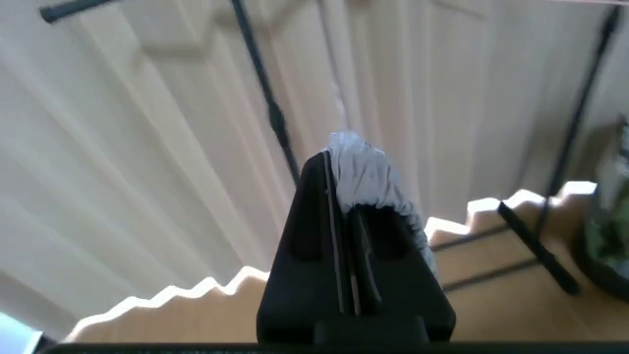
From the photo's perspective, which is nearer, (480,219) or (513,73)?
(513,73)

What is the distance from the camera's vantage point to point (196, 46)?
0.739m

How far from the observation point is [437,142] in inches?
41.48

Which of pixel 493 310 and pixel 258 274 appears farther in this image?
pixel 258 274

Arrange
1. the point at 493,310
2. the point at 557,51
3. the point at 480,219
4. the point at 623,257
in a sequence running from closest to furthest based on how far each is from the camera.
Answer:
1. the point at 623,257
2. the point at 557,51
3. the point at 493,310
4. the point at 480,219

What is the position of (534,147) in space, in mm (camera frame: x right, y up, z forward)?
(796, 101, 1133)

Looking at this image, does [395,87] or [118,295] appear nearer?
[395,87]

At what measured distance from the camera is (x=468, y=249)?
1.248 meters

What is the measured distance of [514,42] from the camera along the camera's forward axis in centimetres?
87.0

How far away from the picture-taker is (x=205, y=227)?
1.166m

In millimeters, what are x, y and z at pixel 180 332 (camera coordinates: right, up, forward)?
(-530, -646, 1318)

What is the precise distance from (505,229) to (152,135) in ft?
4.260

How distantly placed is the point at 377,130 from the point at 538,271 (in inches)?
30.50

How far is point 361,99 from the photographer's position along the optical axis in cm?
90.9

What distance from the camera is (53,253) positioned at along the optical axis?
1132 millimetres

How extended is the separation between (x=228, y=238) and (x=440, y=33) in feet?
3.210

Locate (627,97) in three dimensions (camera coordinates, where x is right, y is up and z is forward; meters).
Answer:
(1.011, 0.246, 1.019)

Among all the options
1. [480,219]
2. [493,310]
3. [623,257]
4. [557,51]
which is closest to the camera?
[623,257]

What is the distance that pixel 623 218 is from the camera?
0.721m

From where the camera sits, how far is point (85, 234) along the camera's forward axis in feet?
3.546

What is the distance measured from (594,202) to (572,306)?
0.343m

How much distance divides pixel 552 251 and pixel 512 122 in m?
0.505

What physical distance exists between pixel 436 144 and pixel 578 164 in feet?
2.020
